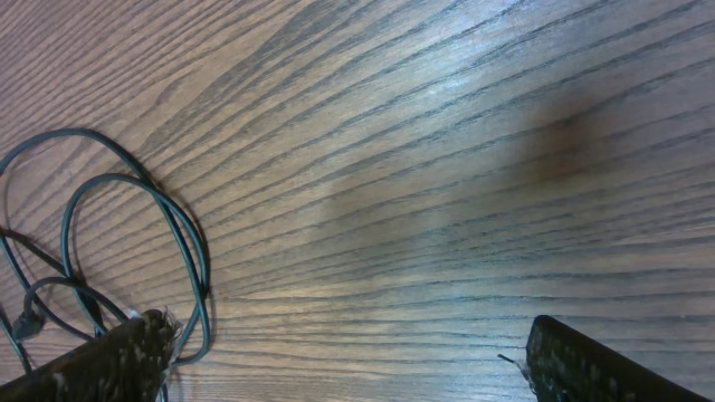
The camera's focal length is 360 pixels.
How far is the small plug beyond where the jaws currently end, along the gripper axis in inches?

6.2 inches or so.

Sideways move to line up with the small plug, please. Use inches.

For the small plug: 10.9 inches left.

